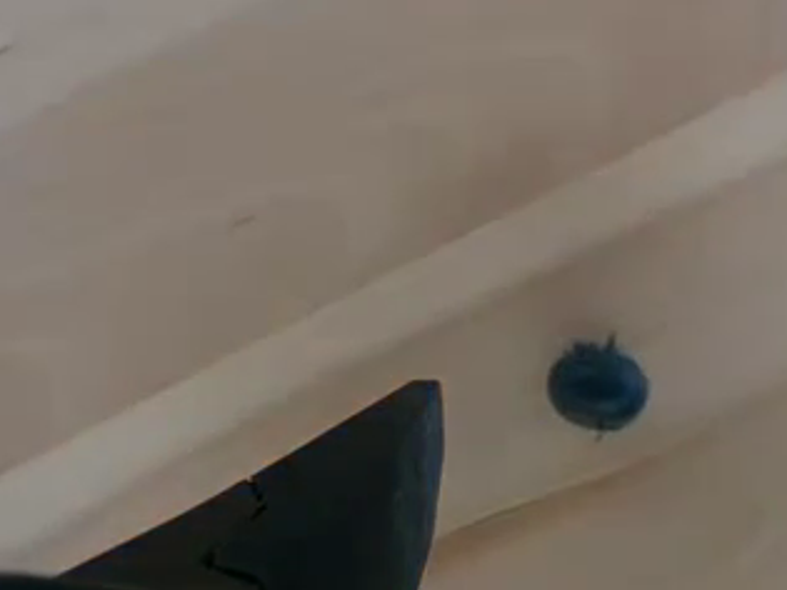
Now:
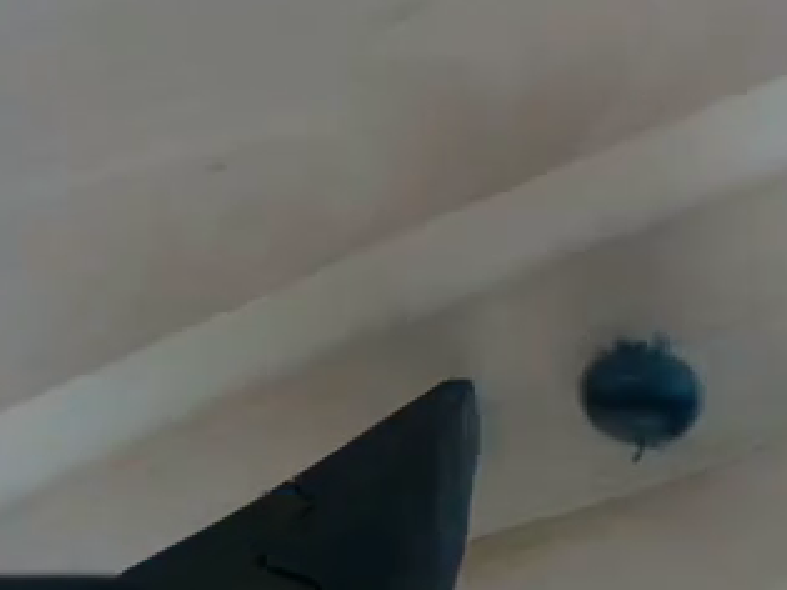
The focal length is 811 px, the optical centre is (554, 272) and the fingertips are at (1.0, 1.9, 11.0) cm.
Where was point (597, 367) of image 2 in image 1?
[559, 367]
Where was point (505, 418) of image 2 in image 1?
[477, 416]
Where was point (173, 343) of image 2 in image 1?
[213, 370]
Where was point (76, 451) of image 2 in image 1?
[139, 463]
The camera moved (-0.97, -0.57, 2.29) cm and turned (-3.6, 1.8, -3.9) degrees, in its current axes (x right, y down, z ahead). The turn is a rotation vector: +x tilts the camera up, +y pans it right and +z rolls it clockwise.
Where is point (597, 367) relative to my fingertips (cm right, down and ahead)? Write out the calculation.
Match in image 1: (559, 367)
Lens distortion: small
With the camera's turn undone = (559, 367) rotated by (3.6, -1.8, 3.9) degrees = (529, 315)
Shift in x = 529 - 597 = -68 px
Pixels from centre = 529 - 554 = -25 px
Depth = (focal length · move right - pixels from centre · move ahead) / shift = (811 · (-0.97) - (-25) · 2.29) / (-68) = (-786.67 - (-57.25)) / (-68) = -729.42 / (-68) = 10.7 cm
Right of the camera = (x - centre x) · depth / focal length = (597 - 554) · 10.7 / 811 = 0.6 cm
Down from the camera = (y - centre y) · depth / focal length = (367 - 272) · 10.7 / 811 = 1.3 cm
From the fingertips = (right, down, depth) - fingertips = (0.6, 1.3, 10.7) - (1.0, 1.9, 11.0) = (-0.4, -0.6, -0.3) cm
Would the fingertips close on that exact spot? yes
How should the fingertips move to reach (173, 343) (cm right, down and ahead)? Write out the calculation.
Match in image 1: (213, 370)
Lens distortion: small
With the camera's turn undone = (213, 370) rotated by (3.6, -1.8, 3.9) degrees = (180, 295)
Shift in y = 295 - 343 = -48 px
Pixels from centre = 295 - 272 = 23 px
Depth = (focal length · move down - pixels from centre · move ahead) / shift = (811 · (-0.57) - 23 · 2.29) / (-48) = (-462.27 - 52.67) / (-48) = -514.94 / (-48) = 10.7 cm
Right of the camera = (x - centre x) · depth / focal length = (173 - 554) · 10.7 / 811 = -5.0 cm
Down from the camera = (y - centre y) · depth / focal length = (343 - 272) · 10.7 / 811 = 0.9 cm
From the fingertips = (right, down, depth) - fingertips = (-5.0, 0.9, 10.7) - (1.0, 1.9, 11.0) = (-6.0, -1.0, -0.3) cm
Would the fingertips close on that exact spot? no
